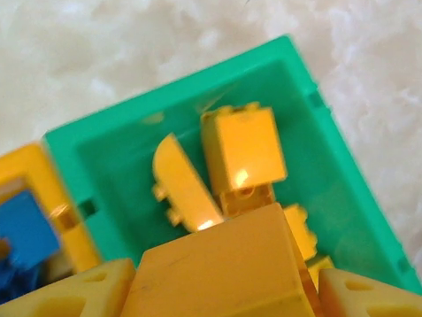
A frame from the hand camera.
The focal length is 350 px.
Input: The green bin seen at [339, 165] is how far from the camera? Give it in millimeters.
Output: 162 millimeters.
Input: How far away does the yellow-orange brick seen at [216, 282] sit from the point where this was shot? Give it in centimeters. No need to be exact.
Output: I'd estimate 7 centimeters.
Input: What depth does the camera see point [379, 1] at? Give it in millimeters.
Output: Approximately 270 millimeters.
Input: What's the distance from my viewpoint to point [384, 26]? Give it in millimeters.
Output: Its depth is about 267 millimeters.
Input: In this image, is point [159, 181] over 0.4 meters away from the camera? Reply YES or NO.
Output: NO
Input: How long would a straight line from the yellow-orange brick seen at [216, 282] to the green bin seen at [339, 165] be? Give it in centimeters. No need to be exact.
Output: Somewhere around 11 centimeters.
